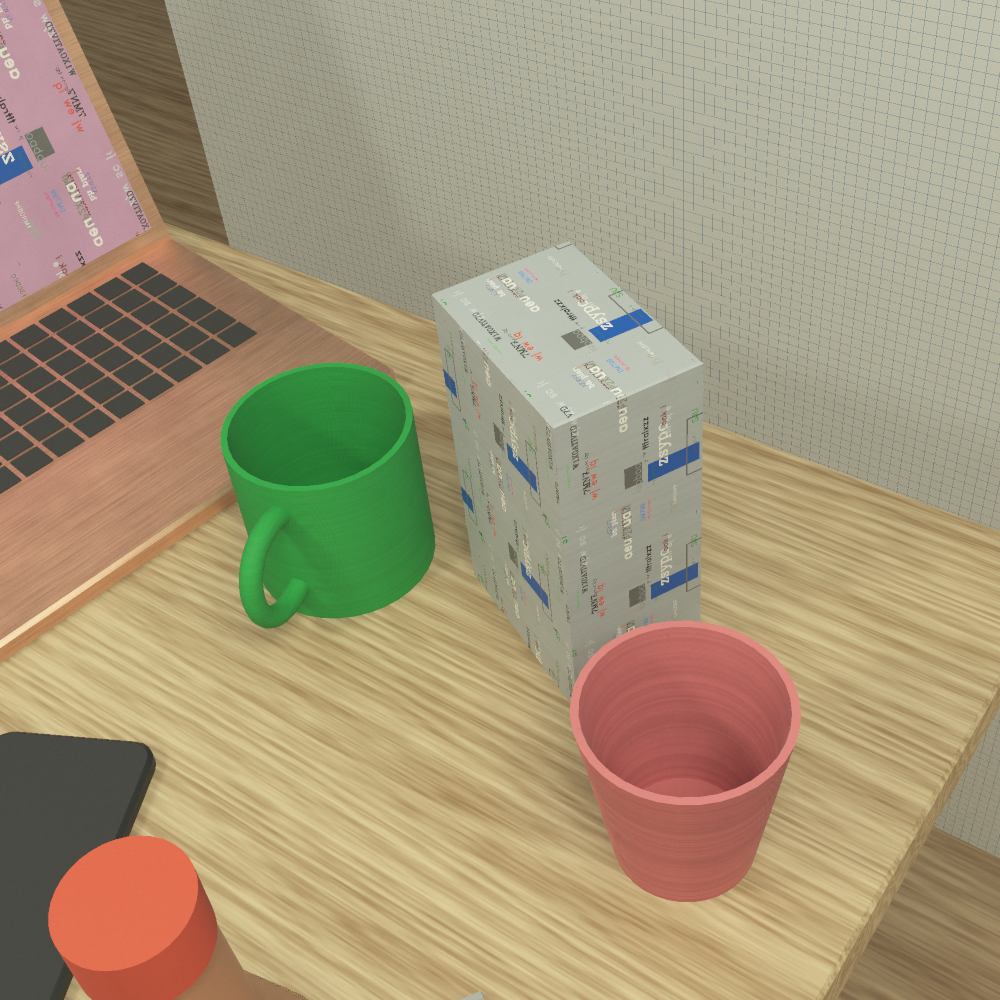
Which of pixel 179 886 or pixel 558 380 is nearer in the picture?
pixel 179 886

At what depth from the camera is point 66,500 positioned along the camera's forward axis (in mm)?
697

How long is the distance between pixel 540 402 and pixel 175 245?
43.7cm

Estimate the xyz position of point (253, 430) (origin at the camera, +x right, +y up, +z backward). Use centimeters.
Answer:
(-11.2, 3.2, -64.3)

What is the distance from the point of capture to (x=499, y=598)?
629 mm

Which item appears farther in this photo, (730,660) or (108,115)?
(108,115)

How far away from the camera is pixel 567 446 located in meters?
0.489

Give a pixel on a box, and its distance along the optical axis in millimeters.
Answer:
[574, 454], 493 millimeters

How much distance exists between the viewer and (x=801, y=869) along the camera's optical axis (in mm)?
529

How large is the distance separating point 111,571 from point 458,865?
0.230m

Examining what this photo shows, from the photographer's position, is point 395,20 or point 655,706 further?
point 395,20

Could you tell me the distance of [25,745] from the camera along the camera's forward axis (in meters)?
0.594

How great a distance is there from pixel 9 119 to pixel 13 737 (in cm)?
37.2

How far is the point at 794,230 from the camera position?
0.980 meters

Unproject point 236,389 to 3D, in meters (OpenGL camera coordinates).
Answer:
(-0.140, 0.059, -0.748)

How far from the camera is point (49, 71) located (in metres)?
0.797

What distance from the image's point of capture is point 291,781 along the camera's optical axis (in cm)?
57.9

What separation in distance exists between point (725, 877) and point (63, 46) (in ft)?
1.929
